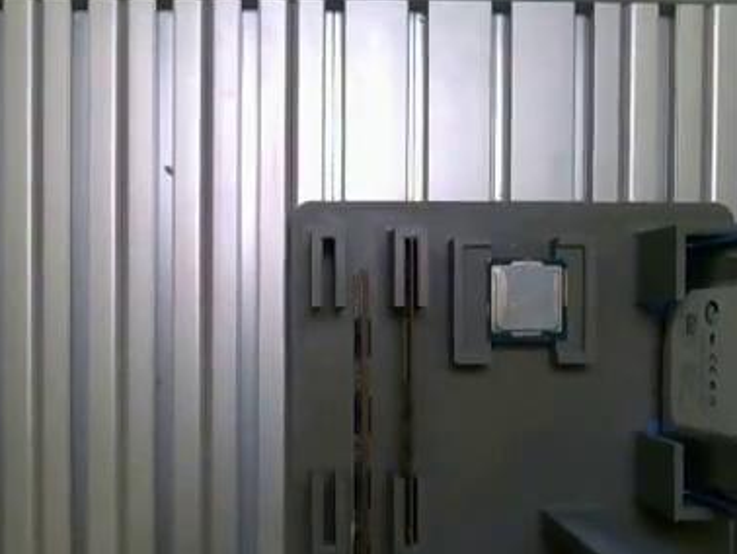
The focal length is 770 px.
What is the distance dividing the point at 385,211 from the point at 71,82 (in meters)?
0.16

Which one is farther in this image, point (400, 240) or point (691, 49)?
point (691, 49)

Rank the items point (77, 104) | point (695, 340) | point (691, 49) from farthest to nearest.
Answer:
point (691, 49), point (77, 104), point (695, 340)

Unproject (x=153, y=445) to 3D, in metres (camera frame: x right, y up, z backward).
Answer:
(-0.101, -0.079, -0.348)

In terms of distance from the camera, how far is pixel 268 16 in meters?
0.37

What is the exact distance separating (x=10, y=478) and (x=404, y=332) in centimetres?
19.6

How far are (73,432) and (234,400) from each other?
7.7cm

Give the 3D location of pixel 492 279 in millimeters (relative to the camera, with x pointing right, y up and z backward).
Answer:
(54, -2, -350)

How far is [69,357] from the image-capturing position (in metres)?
0.35

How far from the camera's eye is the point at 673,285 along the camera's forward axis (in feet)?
1.10

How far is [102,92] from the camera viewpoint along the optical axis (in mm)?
358

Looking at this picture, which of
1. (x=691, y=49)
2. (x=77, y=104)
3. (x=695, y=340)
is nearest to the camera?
(x=695, y=340)

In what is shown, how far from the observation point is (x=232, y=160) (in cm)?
36.1

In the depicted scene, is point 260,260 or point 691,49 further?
point 691,49

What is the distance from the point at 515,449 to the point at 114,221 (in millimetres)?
215

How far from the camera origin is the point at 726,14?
38.8 centimetres

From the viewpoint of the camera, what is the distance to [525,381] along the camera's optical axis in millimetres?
360

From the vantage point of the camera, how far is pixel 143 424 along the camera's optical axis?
349 mm

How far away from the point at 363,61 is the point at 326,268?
0.326 ft

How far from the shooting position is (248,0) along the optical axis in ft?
1.22

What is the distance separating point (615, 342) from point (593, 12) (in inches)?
6.10

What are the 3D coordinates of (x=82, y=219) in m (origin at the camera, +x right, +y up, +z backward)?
(-0.133, 0.027, -0.353)
